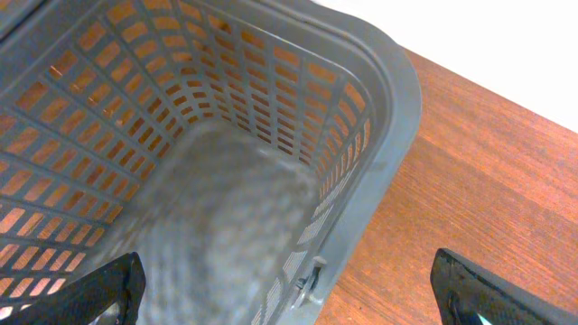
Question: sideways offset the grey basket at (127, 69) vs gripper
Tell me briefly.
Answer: About 18.8 centimetres left.

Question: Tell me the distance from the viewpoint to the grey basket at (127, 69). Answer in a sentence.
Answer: It's 33.6 centimetres away.

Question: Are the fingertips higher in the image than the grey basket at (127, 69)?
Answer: No.

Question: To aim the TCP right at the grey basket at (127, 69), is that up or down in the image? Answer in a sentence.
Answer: Go up.

